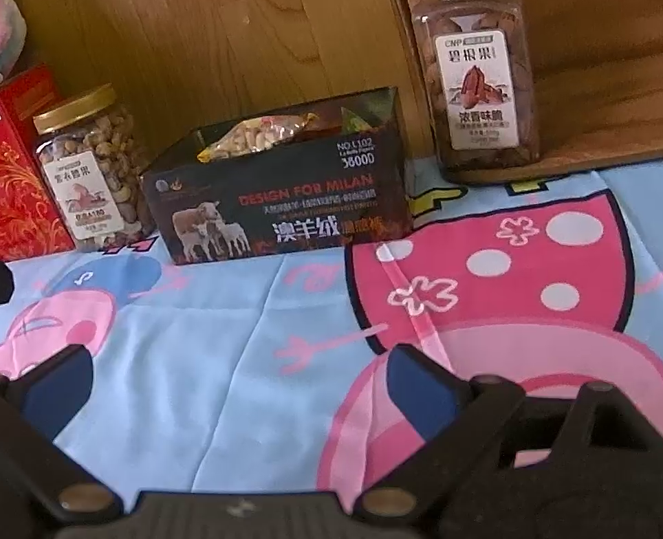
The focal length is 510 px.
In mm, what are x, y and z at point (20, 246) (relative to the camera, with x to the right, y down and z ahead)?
(-353, -22, 509)

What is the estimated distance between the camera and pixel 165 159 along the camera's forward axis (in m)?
0.413

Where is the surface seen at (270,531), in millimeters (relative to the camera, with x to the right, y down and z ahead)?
(-6, 30, 53)

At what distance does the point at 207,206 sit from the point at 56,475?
0.334 meters

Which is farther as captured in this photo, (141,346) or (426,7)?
(426,7)

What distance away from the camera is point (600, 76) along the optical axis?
1.435 feet

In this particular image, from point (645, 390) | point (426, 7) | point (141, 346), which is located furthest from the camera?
point (426, 7)

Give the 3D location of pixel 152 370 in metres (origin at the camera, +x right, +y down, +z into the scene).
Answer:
(-0.111, 0.065, 0.305)

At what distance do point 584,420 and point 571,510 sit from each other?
0.084 ft

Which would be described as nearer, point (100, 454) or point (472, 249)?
point (100, 454)

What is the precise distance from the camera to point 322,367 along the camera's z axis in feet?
0.911

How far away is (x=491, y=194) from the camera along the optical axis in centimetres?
38.1

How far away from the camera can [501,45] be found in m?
0.350

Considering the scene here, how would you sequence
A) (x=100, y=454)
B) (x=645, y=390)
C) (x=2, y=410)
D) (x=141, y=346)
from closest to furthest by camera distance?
1. (x=2, y=410)
2. (x=645, y=390)
3. (x=100, y=454)
4. (x=141, y=346)

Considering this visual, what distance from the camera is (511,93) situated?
370 mm

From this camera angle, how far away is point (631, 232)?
292 mm

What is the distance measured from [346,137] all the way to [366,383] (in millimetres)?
161

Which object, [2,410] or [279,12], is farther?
[279,12]

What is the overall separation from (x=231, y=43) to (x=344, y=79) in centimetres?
12.4

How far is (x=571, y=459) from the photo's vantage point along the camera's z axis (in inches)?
2.55

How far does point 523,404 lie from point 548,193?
0.308m

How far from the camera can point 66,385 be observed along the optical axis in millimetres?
111

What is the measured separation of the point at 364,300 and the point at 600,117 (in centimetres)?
30.7
